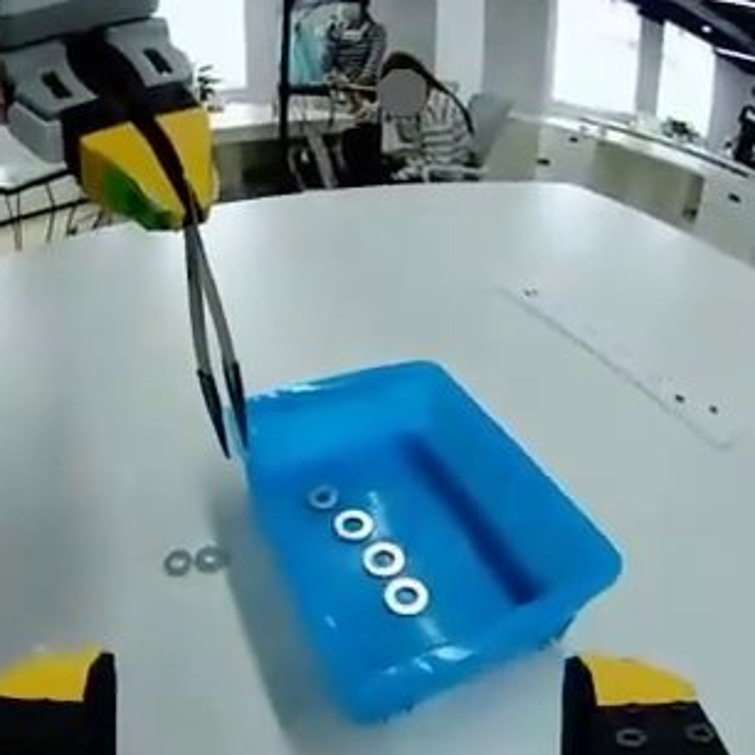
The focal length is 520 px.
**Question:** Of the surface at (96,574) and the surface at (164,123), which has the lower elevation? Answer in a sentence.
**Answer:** Of the surface at (96,574) and the surface at (164,123), the surface at (96,574) is lower.

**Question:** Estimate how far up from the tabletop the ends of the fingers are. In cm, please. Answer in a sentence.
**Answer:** To bring its tips level with the tabletop, the hand must descend 8.2 centimetres.

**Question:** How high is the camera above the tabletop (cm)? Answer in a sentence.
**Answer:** The lens's height over the tabletop is 20.9 centimetres.

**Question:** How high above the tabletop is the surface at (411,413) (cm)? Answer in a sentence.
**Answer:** Measured up from the tabletop, the surface at (411,413) is at 2.1 centimetres.

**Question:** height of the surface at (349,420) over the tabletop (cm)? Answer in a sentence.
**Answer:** The surface at (349,420) is 2.6 centimetres above the tabletop.

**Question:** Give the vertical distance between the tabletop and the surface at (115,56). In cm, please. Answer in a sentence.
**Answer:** Measured up from the tabletop, the surface at (115,56) is at 22.8 centimetres.

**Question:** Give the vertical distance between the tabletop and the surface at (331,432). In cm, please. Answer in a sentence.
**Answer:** Measured up from the tabletop, the surface at (331,432) is at 2.2 centimetres.

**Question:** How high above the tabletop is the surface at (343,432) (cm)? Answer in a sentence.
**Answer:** The surface at (343,432) is 2.0 centimetres above the tabletop.

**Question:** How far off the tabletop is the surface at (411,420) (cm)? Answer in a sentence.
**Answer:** Relative to the tabletop, the height of the surface at (411,420) is 1.7 centimetres.

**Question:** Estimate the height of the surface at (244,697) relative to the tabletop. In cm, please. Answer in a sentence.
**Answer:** Measured up from the tabletop, the surface at (244,697) is at 0.0 centimetres.

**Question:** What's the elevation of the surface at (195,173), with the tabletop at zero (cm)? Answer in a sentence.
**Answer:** The surface at (195,173) is 17.7 centimetres above the tabletop.

